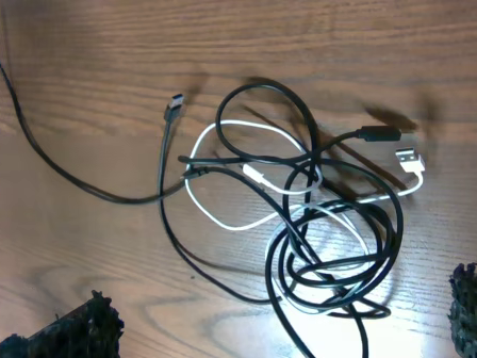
side shift to align with the small plug seen at [412, 163]: right 9.6 cm
the small plug seen at [412, 163] ahead of fingertips along the gripper's pointing direction: 15.1 cm
